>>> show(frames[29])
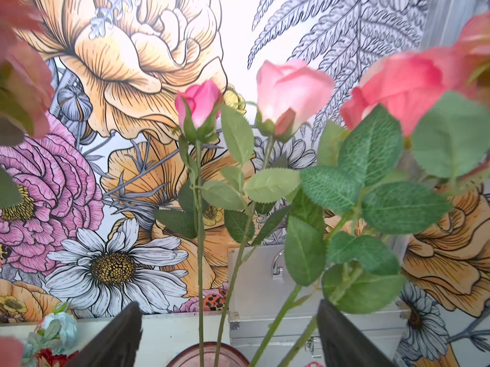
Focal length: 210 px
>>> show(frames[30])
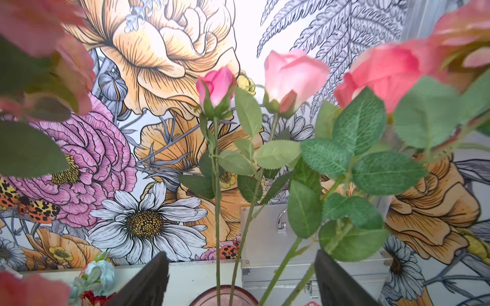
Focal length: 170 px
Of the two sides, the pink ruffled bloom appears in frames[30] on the left.
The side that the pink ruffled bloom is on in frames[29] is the left.
